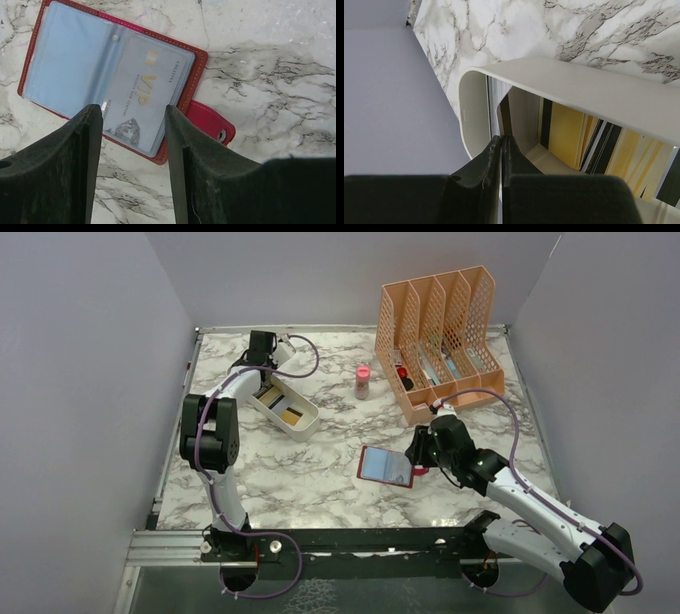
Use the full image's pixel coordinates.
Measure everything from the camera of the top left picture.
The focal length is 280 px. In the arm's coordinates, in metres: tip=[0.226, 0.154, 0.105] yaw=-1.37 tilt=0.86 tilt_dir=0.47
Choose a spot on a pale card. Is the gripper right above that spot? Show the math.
Pale card: pixel (144, 93)
Spot straight below the gripper: (166, 92)
Gap right in the picture ~ -0.019 m
Gap up in the picture ~ -0.001 m
Picture right, in the arm's axes = (cos(yaw), sin(yaw)) = (cos(-1.37), sin(-1.37)) = (0.199, -0.980)
Picture up, in the arm's axes = (-sin(yaw), cos(yaw)) = (0.980, 0.199)
Move = gap right * picture right + gap up * picture up = -0.019 * (0.199, -0.980) + (-0.001) * (0.980, 0.199) = (-0.005, 0.018) m
Target = tip + move = (0.226, 0.154) + (-0.005, 0.018) = (0.221, 0.172) m
Length of the move = sqrt((-0.005)**2 + 0.018**2) = 0.019 m
Lined up (within 0.02 m)? 0.019 < 0.02, so yes
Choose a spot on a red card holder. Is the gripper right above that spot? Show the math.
Red card holder: pixel (67, 56)
Spot straight below the gripper: (166, 92)
Gap right in the picture ~ -0.089 m
Gap up in the picture ~ 0.030 m
Picture right, in the arm's axes = (cos(yaw), sin(yaw)) = (cos(-1.37), sin(-1.37)) = (0.199, -0.980)
Picture up, in the arm's axes = (-sin(yaw), cos(yaw)) = (0.980, 0.199)
Move = gap right * picture right + gap up * picture up = -0.089 * (0.199, -0.980) + 0.030 * (0.980, 0.199) = (0.012, 0.093) m
Target = tip + move = (0.226, 0.154) + (0.012, 0.093) = (0.238, 0.247) m
Length of the move = sqrt(0.012**2 + 0.093**2) = 0.094 m
Lined up (within 0.02 m)? 0.094 >= 0.02, so no
